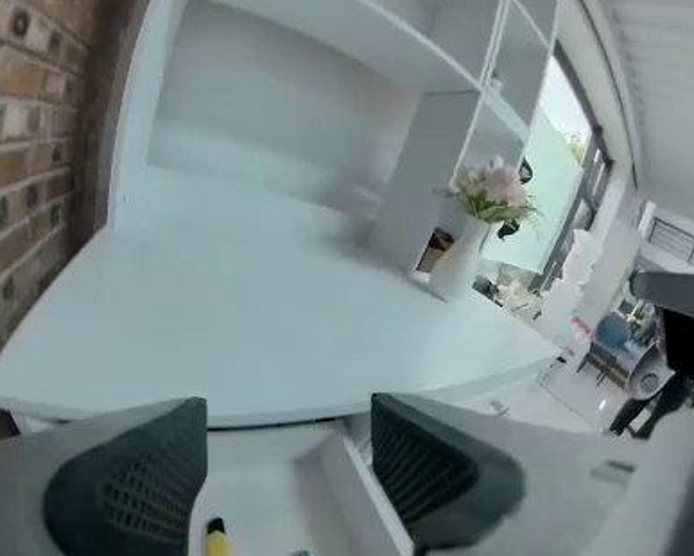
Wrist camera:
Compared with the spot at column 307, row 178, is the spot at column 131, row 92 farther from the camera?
nope
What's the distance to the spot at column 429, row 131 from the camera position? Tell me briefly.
Its depth is about 715 millimeters.
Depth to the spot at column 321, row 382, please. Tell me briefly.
I'd say 252 millimeters.
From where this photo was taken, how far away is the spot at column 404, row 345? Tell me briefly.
I'd say 383 millimeters.
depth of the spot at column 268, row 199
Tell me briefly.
682 millimeters or so.
